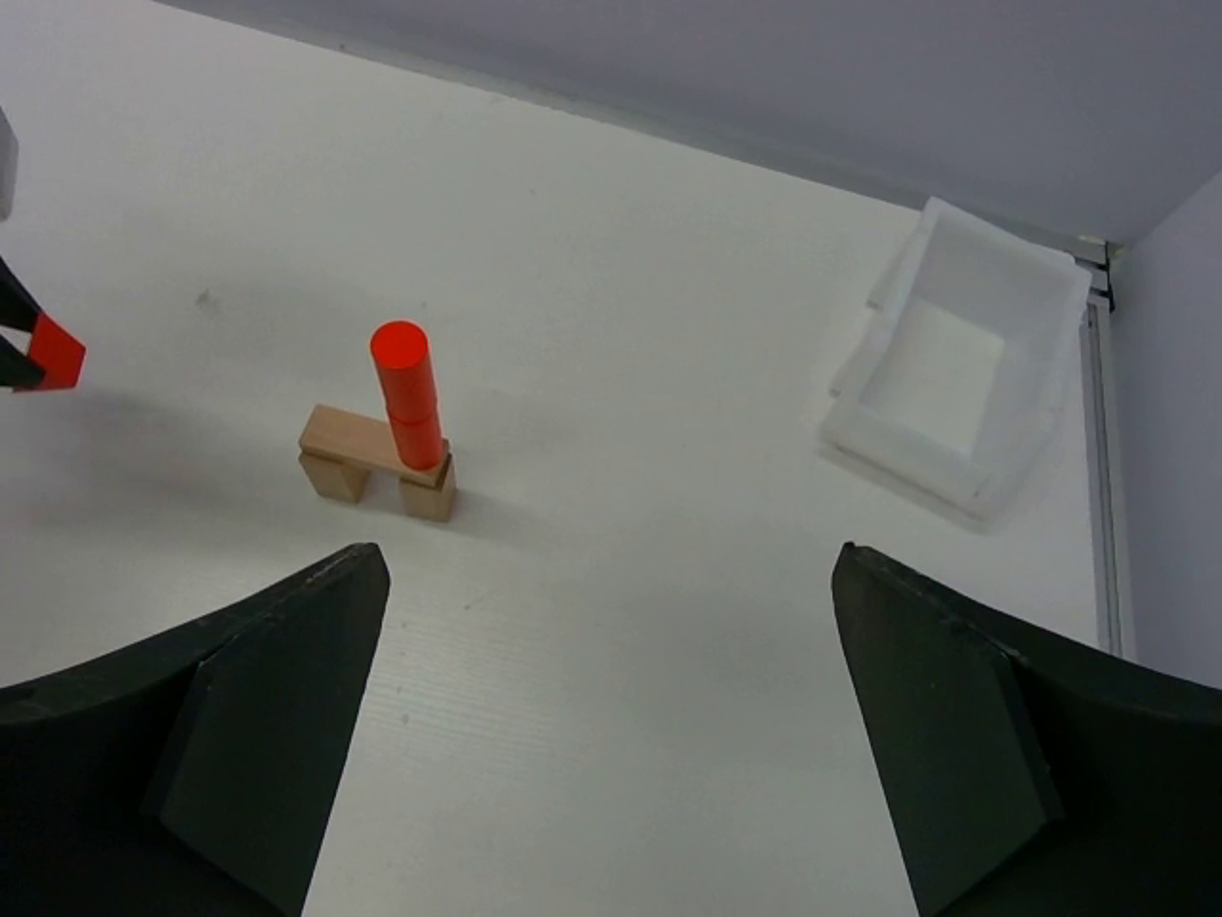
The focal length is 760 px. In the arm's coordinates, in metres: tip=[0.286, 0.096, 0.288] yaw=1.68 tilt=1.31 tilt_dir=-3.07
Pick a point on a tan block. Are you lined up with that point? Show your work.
Tan block: at (337, 478)
Going straight down, the gripper lands at: (541, 727)
Offset right in the picture ≈ -0.120 m
Offset up in the picture ≈ 0.127 m
Picture right, in the arm's axes = (cos(yaw), sin(yaw)) = (cos(1.68), sin(1.68)) = (-0.109, 0.994)
Picture up, in the arm's axes = (-sin(yaw), cos(yaw)) = (-0.994, -0.109)
Move = offset right × picture right + offset up × picture up = -0.120 × (-0.109, 0.994) + 0.127 × (-0.994, -0.109) = (-0.113, -0.133) m
Target = tip + move = (0.286, 0.096) + (-0.113, -0.133) = (0.173, -0.037) m
Length of the move = √((-0.113)² + (-0.133)²) = 0.175 m
Lined up (within 0.02 m)? 0.175 ≥ 0.02, so no
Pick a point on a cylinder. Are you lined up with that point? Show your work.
Cylinder: at (401, 342)
Going straight down, the gripper lands at: (541, 727)
Offset right in the picture ≈ -0.070 m
Offset up in the picture ≈ 0.134 m
Picture right, in the arm's axes = (cos(yaw), sin(yaw)) = (cos(1.68), sin(1.68)) = (-0.109, 0.994)
Picture up, in the arm's axes = (-sin(yaw), cos(yaw)) = (-0.994, -0.109)
Move = offset right × picture right + offset up × picture up = -0.070 × (-0.109, 0.994) + 0.134 × (-0.994, -0.109) = (-0.126, -0.084) m
Target = tip + move = (0.286, 0.096) + (-0.126, -0.084) = (0.160, 0.012) m
Length of the move = √((-0.126)² + (-0.084)²) = 0.151 m
Lined up (within 0.02 m)? 0.151 ≥ 0.02, so no
